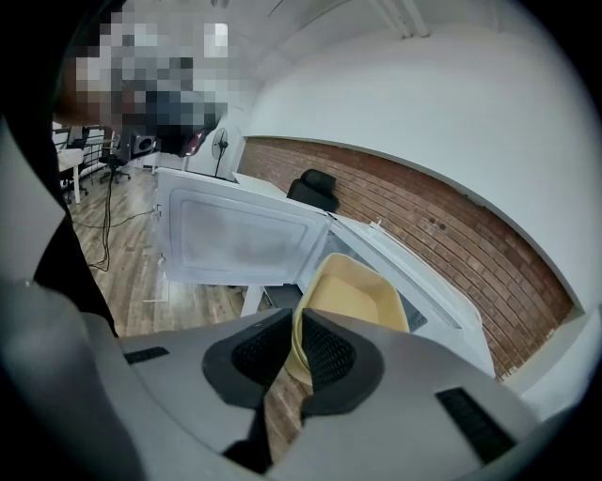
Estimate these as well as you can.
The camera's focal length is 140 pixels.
### delta depth the point at <263, 142> vs the point at <369, 166>? Use mm.
about 1320 millimetres

### From this vantage point, how far off is the point at <206, 278>? Use mm.
about 292 millimetres

### Where along the depth axis is the point at <419, 144>, counting from the camera? Use mm.
about 564 millimetres

### From where this photo was taken, how far away is the point at <307, 252>? Use mm.
about 382 millimetres

